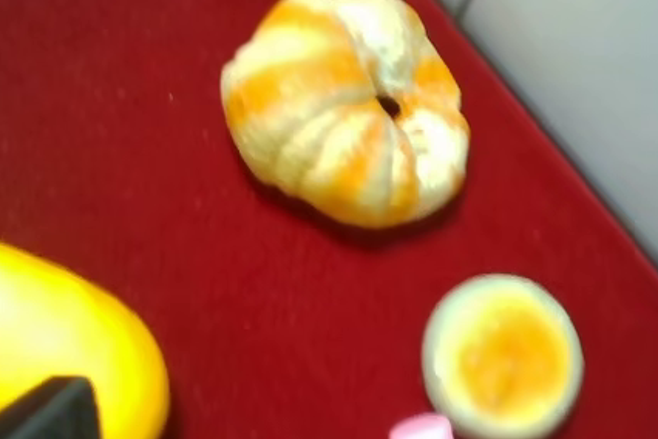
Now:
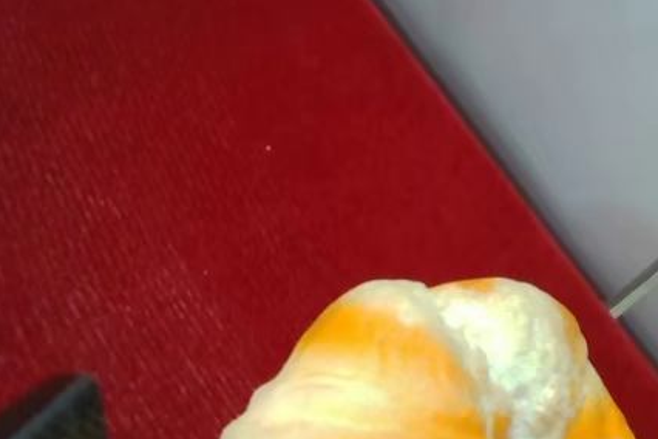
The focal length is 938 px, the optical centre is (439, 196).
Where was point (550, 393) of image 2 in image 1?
[400, 51]
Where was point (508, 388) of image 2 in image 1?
[376, 48]
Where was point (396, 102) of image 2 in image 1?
out of view
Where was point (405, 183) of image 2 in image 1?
out of view
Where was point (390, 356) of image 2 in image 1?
[305, 25]
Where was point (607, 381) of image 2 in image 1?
[443, 54]
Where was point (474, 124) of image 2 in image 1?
out of view
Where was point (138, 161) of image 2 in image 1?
out of view
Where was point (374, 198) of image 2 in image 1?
out of view
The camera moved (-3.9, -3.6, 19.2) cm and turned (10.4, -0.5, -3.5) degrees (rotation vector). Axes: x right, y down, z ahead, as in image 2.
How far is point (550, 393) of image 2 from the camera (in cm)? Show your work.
Same point in image 1: (400, 51)
Lens distortion: small
With the camera's turn undone = (400, 51) rotated by (-10.4, 0.5, 3.5) degrees = (412, 220)
Parallax in y = 220 - 393 = -173 px
Pixels from centre = 220 - 196 = 24 px
Depth = (focal length × move down - pixels from centre × move ahead) / parallax = (938 × (-3.6) - 24 × 19.2) / (-173) = (-3376.8 - 460.8) / (-173) = -3837.6 / (-173) = 22.2 cm
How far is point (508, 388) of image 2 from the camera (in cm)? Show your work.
Same point in image 1: (376, 48)
Lens distortion: small
With the camera's turn undone = (376, 48) rotated by (-10.4, 0.5, 3.5) degrees = (389, 216)
Parallax in y = 216 - 388 = -172 px
Pixels from centre = 216 - 196 = 20 px
Depth = (focal length × move down - pixels from centre × move ahead) / parallax = (938 × (-3.6) - 20 × 19.2) / (-172) = (-3376.8 - 384) / (-172) = -3760.8 / (-172) = 21.9 cm
